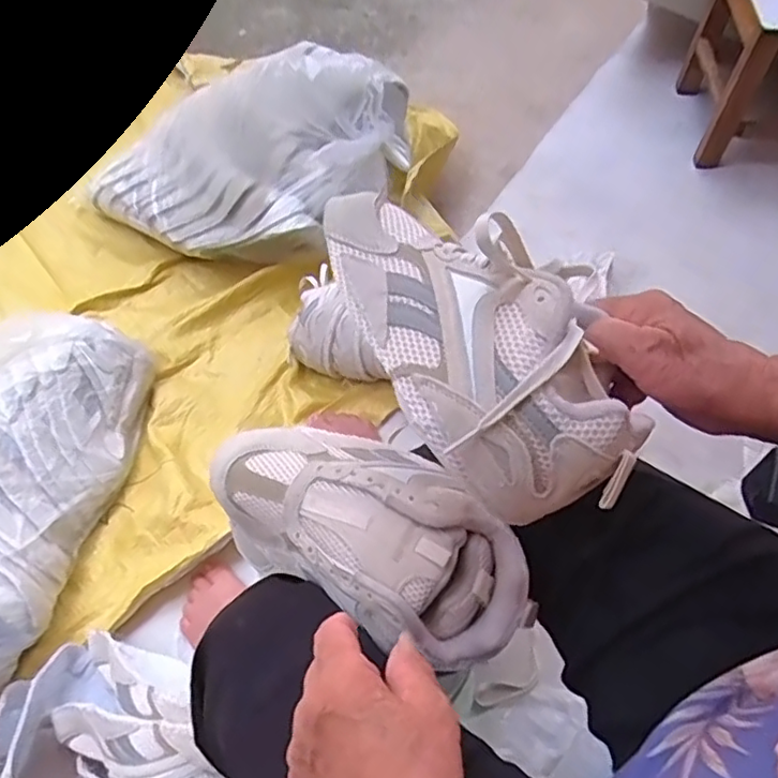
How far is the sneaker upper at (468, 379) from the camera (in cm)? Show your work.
Edges: (355, 193), (526, 525)
Real size: about 20.0 cm
Size in the image = sqrt((526 - 355)^2 + (525 - 193)^2) = 373 px
Focal length: about 650 px
Distance = focal length * real size / size in the image = 650 * 20.0 / 373 = 34.9 cm
